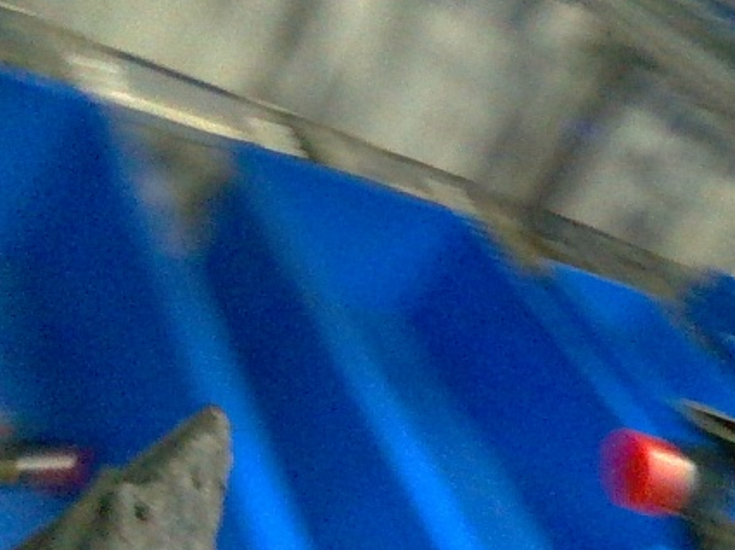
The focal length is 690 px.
What depth would a depth sensor at the camera report for point (192, 346)?
1: 21 cm 2: 39 cm
Answer: 2
Is it point (11, 445) or point (242, 476) that's closer to the camera?
1: point (11, 445) 2: point (242, 476)
Answer: 2
what is distance between point (478, 447) and point (353, 390)
1: 17 cm 2: 32 cm 3: 5 cm 4: 9 cm
Answer: 2
Which is the more faraway one, point (478, 447) or point (71, 123)?
1: point (71, 123) 2: point (478, 447)
Answer: 2
Could you estimate how far point (353, 390) is from the camera?
1: 85 cm 2: 47 cm
Answer: 2
Camera distance of point (498, 485)?
1: 33 cm 2: 149 cm 3: 317 cm 4: 70 cm
Answer: 4
In the actual world, point (192, 346) is how far from point (242, 476)?
1: 8 cm 2: 4 cm
Answer: 1
How far apart, point to point, are point (71, 123) and point (11, 445)?
1: 6 cm 2: 12 cm 3: 24 cm
Answer: 3
